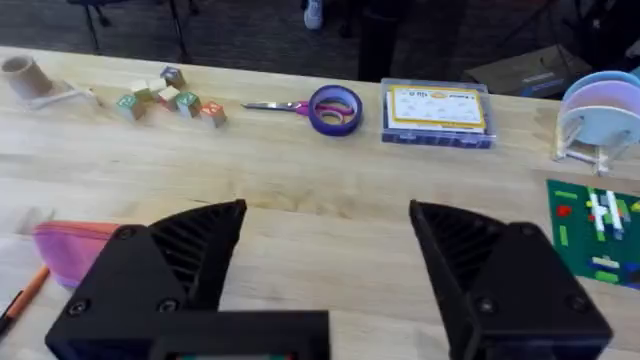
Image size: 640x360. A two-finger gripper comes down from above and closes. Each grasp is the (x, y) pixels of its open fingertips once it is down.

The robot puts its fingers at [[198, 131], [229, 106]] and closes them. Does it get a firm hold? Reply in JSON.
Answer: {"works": true}

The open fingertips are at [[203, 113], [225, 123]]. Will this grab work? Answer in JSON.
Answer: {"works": true}

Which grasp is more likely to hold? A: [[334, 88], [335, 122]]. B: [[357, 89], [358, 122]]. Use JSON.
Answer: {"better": "A", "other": "finger_hits_object"}

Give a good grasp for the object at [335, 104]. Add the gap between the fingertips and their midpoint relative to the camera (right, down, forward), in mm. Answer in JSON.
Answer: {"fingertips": [[338, 117], [371, 117]], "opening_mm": 60, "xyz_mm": [56, -104, 666]}

